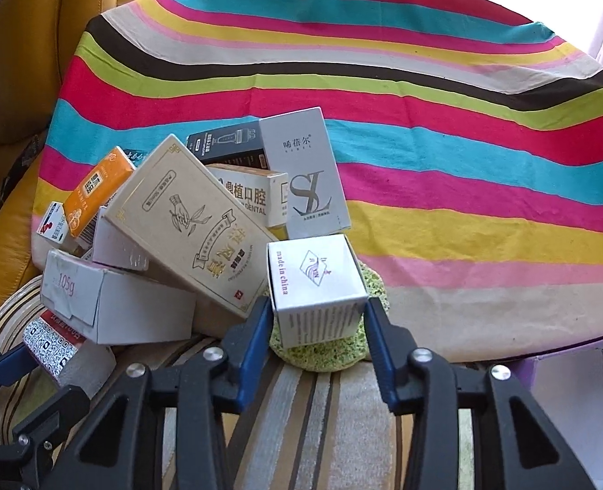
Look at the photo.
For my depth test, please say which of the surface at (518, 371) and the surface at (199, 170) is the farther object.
The surface at (518, 371).

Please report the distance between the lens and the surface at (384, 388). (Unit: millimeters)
75 millimetres.

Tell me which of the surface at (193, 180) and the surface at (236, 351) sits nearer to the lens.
The surface at (236, 351).

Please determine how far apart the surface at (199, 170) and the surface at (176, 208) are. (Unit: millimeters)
22 millimetres.

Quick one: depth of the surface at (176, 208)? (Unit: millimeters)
117 millimetres.

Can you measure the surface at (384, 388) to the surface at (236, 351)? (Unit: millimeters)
49 millimetres.

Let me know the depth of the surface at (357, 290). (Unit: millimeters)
113 millimetres.

